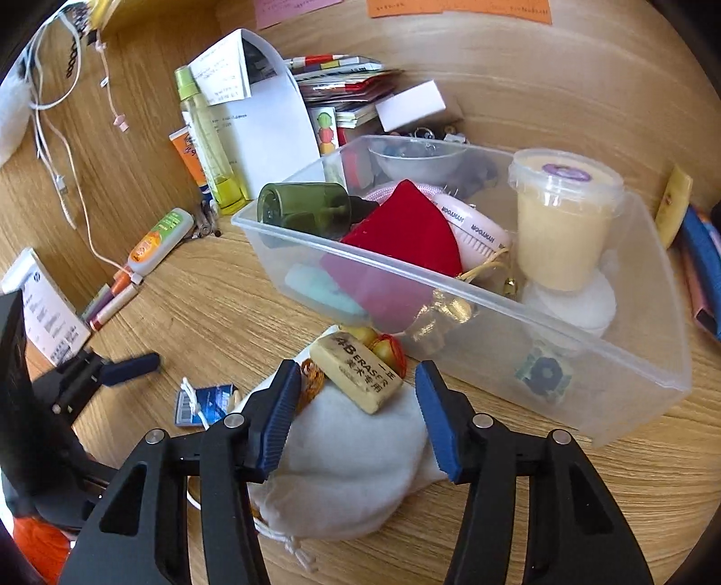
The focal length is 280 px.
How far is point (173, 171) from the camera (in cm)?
31.6
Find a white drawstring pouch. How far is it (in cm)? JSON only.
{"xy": [349, 465], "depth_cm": 9.4}
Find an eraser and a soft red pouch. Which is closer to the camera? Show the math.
Eraser: pixel (351, 366), depth ≈ 11.5 cm
Soft red pouch: pixel (409, 230), depth ≈ 15.4 cm
Comparison: 11.5 < 15.4
Closer: eraser
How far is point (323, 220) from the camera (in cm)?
17.4
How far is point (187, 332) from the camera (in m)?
0.206
